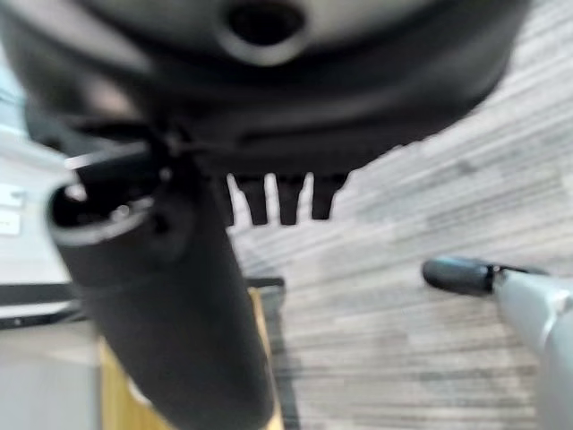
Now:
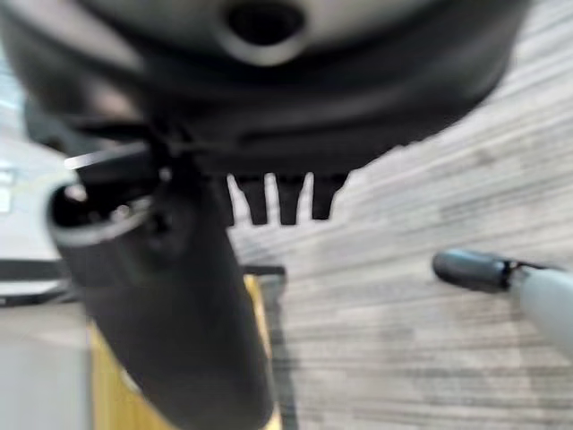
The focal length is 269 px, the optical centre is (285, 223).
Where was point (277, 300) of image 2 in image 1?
[278, 310]
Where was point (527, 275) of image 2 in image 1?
[506, 279]
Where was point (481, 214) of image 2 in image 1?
[465, 222]
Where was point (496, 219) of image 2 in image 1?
[479, 225]
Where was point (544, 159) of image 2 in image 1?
[522, 167]
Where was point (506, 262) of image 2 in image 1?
[489, 267]
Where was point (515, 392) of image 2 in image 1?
[507, 393]
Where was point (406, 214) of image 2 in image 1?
[396, 223]
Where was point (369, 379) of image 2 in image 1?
[368, 384]
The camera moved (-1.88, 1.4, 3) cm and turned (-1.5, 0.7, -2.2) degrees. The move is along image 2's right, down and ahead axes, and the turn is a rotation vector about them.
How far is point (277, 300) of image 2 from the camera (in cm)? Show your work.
Match in image 1: (278, 310)
Lens distortion: small
With the camera's turn undone = (278, 310) rotated by (1.5, -0.7, 2.2) degrees = (272, 302)
Disparity in x = 272 - 277 = -5 px, too small to triangulate
Depth ≈ 75.2 cm
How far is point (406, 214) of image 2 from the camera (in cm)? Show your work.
Match in image 1: (396, 223)
Lens distortion: small
With the camera's turn undone = (396, 223) rotated by (1.5, -0.7, 2.2) degrees = (392, 220)
Disparity in x = 392 - 406 = -14 px
Pixels from centre = 392 - 285 = 107 px
Depth = (focal length × move right - pixels from centre × move ahead) / disparity = (269 × (-1.88) - 107 × 3) / (-14) = (-505.72 - 321) / (-14) = -826.72 / (-14) = 59.1 cm
